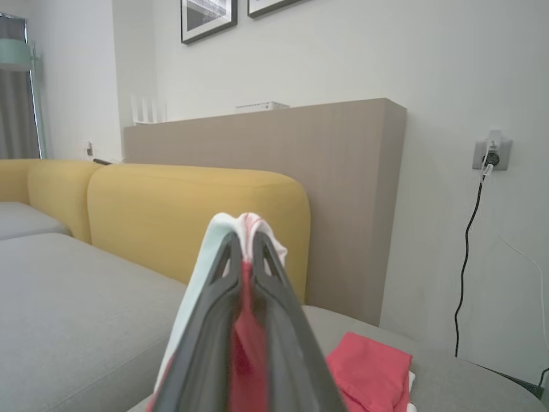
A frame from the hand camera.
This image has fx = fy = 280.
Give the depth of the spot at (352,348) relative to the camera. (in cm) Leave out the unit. 47.7
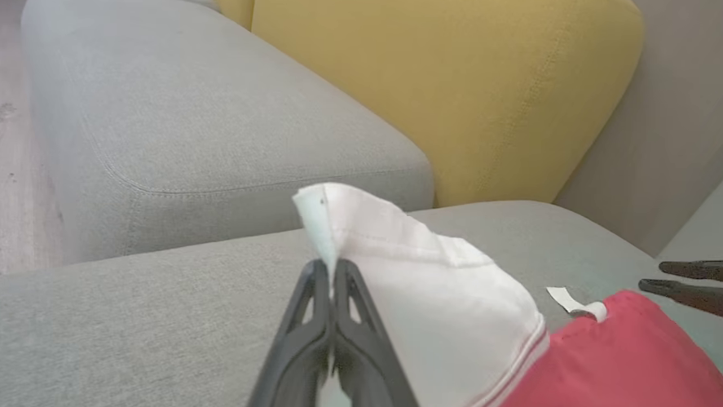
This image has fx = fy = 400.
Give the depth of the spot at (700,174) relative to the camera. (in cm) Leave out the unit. 76.7
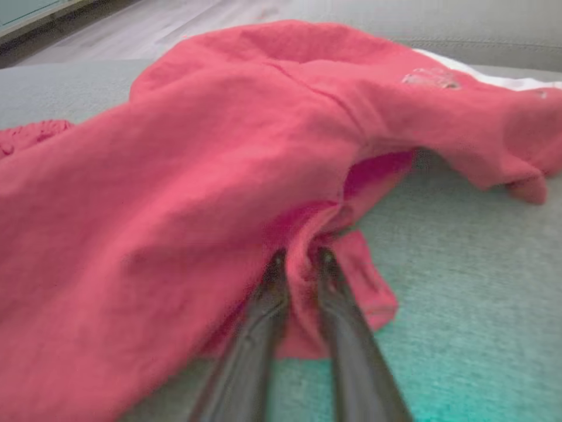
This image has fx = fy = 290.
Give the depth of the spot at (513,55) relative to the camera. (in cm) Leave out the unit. 37.6
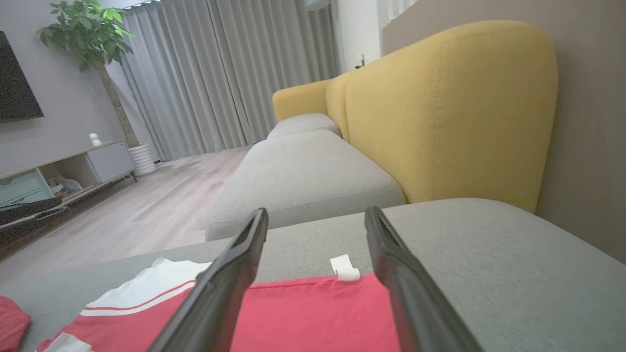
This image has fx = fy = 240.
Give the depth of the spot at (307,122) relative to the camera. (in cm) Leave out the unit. 208.4
